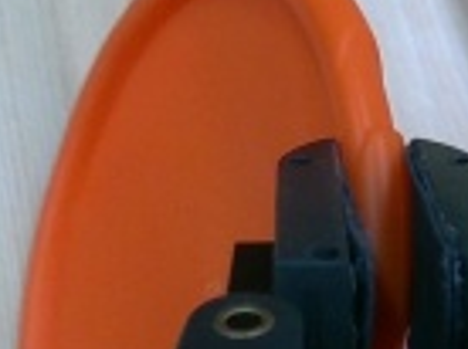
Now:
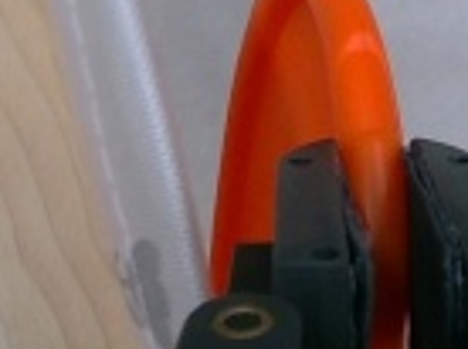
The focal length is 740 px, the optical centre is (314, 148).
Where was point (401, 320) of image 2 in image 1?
on the gripper
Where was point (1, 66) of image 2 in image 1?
out of view
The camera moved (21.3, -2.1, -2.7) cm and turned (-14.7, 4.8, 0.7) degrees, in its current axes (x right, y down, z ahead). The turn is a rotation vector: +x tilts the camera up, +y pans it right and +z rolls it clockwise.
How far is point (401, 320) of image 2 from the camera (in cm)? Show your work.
Match in image 1: it moves with the camera, so can't triangulate
Estimated depth: about 9.4 cm
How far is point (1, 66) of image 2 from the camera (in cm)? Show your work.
Match in image 1: out of view, so can't triangulate
Estimated depth: about 28.4 cm
